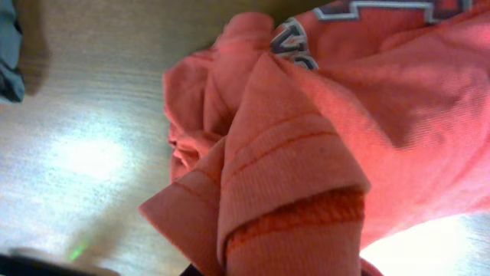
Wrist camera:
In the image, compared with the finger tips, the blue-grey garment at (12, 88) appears higher.
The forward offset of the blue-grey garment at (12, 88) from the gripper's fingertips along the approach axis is 188mm.
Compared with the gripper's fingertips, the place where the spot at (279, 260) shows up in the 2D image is lower.
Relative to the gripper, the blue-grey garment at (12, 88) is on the left.
